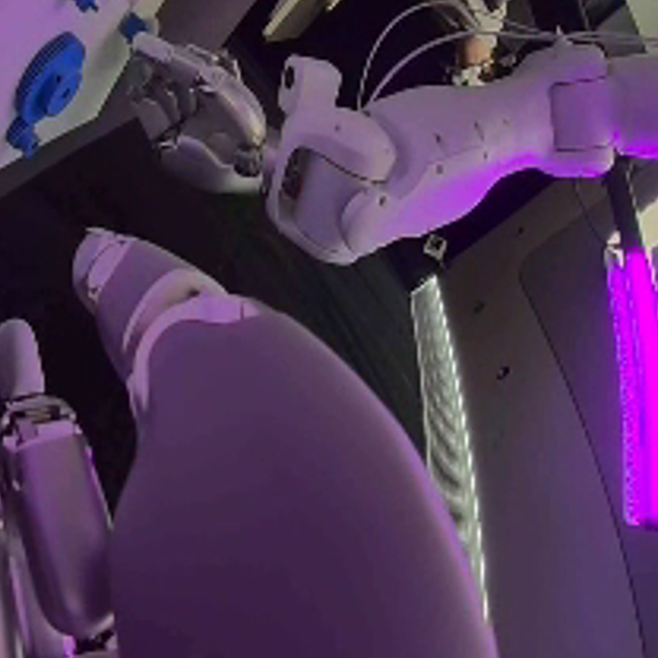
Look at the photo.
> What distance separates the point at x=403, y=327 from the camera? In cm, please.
The camera is 278 centimetres from the point at x=403, y=327.
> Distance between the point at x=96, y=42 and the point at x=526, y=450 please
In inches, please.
Roughly 80 inches.
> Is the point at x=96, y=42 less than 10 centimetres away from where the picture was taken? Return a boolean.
False
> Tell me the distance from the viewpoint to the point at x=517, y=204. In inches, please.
I'd estimate 117 inches.
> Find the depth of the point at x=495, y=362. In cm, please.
Roughly 234 centimetres from the viewpoint.
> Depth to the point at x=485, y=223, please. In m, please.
Estimated at 3.07 metres.
